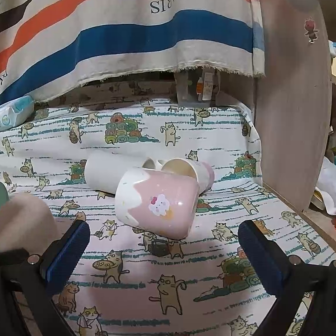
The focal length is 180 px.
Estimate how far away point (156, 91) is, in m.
0.474
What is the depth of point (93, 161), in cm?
30.4
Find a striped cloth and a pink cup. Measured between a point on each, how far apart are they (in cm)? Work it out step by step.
Striped cloth: pixel (106, 31), depth ≈ 24.6 cm
Pink cup: pixel (157, 203), depth ≈ 19.7 cm
Gap across the image ≈ 31.0 cm
Depth gap = 24.6 - 19.7 = 4.9 cm
Straight-line distance = √(gap across the image² + depth gap²) = √(31.0² + 4.9²) = 31.4 cm
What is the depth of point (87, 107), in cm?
40.0
